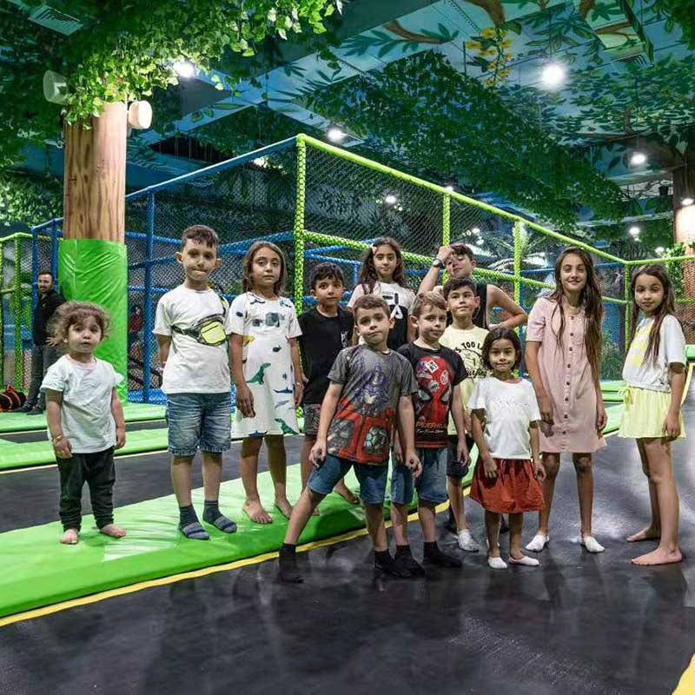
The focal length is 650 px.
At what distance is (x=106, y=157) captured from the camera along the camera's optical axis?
695cm

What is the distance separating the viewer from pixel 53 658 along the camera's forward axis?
1766mm

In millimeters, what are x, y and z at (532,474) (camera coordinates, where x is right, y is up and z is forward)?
(756, -521, 2643)

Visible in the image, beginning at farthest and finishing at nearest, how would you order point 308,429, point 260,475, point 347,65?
point 347,65 → point 260,475 → point 308,429

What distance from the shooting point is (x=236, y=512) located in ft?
10.4

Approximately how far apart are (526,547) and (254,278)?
1.72m

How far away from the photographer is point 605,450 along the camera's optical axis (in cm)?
510

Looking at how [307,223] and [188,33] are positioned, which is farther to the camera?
[307,223]

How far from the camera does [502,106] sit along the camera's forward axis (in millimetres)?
11500

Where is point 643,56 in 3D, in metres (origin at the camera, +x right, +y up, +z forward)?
(4.22, 4.16, 9.20)

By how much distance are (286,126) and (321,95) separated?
1.85m

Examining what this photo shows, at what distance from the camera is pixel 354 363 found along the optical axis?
2523mm

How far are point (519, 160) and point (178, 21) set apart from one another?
8729 millimetres

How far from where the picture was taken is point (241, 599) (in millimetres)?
2203

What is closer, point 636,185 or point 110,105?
point 110,105

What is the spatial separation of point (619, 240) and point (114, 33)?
56.1 feet

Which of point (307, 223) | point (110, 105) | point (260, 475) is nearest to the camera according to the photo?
point (260, 475)

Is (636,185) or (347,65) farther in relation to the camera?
(636,185)

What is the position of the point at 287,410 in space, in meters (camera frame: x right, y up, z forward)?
(-0.28, -0.29, 3.02)

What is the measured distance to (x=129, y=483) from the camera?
13.0 ft

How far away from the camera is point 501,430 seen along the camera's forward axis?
267 centimetres

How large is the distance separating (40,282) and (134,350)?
4.06 metres

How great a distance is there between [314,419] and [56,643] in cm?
157
